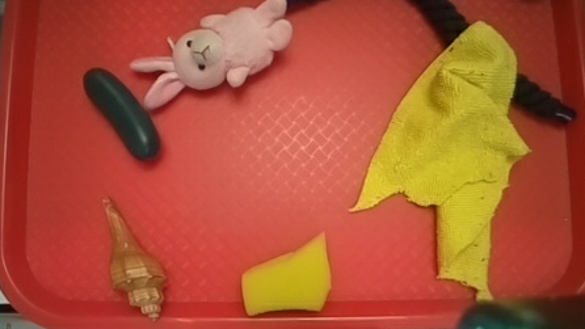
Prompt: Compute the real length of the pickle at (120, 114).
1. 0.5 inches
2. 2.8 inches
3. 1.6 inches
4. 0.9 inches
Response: 2.

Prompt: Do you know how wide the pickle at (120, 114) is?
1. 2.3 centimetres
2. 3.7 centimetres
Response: 1.

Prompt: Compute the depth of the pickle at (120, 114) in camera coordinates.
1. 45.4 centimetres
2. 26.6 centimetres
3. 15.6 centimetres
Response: 2.

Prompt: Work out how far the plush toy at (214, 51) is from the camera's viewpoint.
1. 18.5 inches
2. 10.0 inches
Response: 2.

